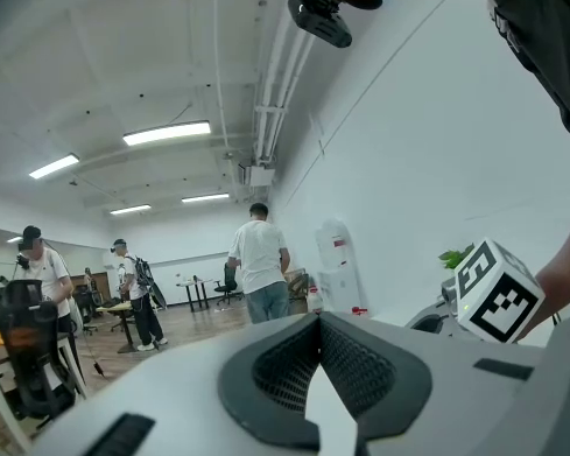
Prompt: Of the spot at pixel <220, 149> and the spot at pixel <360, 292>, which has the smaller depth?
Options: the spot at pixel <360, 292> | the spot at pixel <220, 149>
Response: the spot at pixel <360, 292>

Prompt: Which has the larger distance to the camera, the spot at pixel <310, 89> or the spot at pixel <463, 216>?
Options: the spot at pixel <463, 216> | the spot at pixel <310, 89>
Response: the spot at pixel <310, 89>

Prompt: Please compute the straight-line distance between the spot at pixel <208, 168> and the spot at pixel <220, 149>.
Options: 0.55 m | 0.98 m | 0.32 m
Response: 0.98 m

